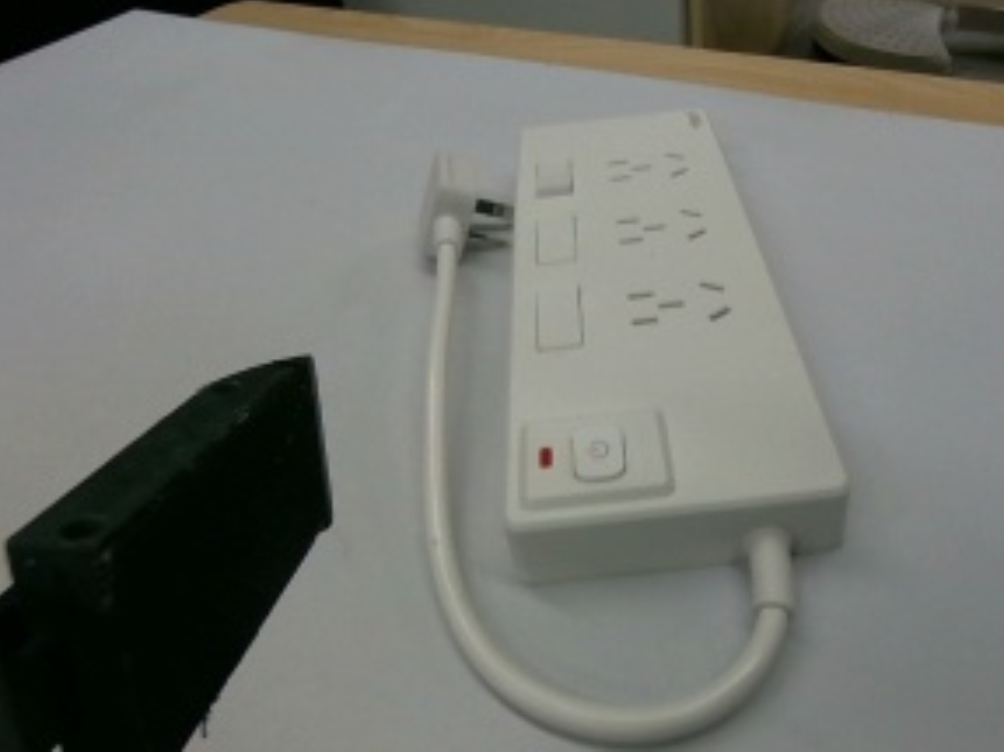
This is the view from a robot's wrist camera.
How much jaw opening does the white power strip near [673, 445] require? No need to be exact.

~8 cm

